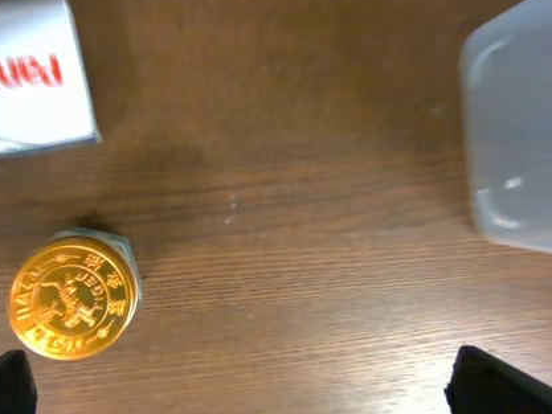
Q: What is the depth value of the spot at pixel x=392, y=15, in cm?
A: I'd estimate 22.3 centimeters.
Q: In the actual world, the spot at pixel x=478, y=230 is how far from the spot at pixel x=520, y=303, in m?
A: roughly 0.051 meters
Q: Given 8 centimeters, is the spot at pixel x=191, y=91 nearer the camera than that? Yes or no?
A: No.
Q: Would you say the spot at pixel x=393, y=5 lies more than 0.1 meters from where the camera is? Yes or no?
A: Yes.
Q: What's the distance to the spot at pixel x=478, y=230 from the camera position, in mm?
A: Roughly 239 millimeters.
